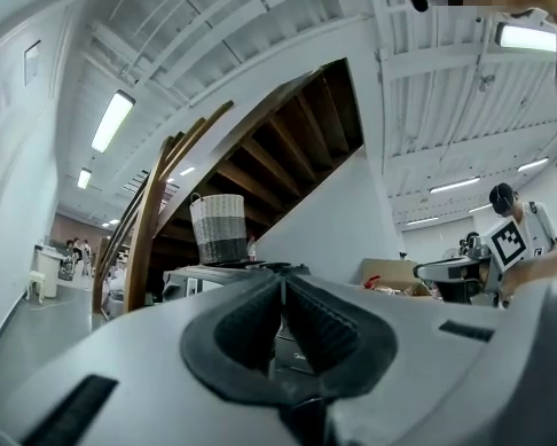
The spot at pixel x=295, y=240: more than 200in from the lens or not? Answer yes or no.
No
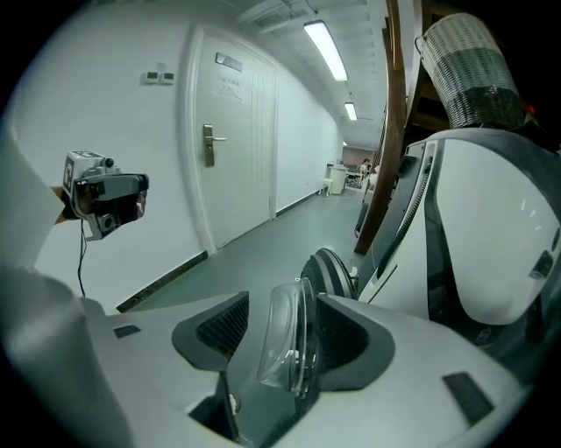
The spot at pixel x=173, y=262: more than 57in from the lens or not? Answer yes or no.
No
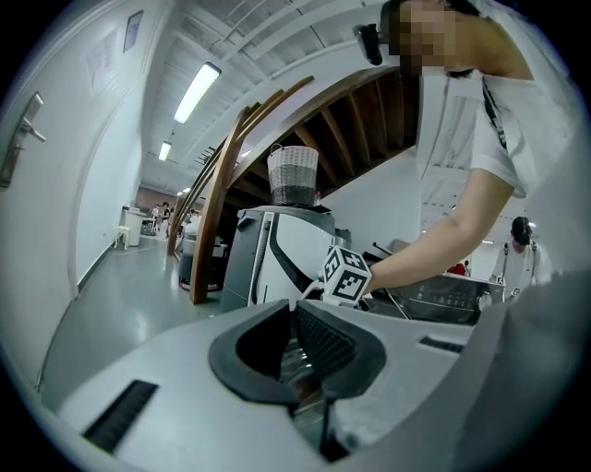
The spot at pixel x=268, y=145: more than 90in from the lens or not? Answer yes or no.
No
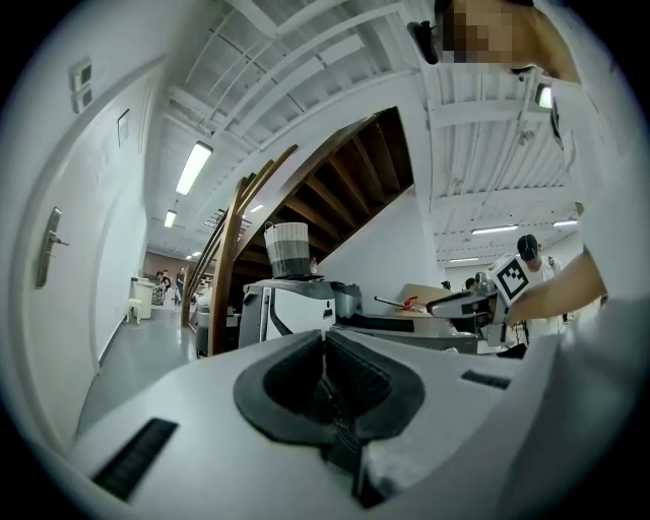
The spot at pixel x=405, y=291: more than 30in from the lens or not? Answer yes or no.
Yes
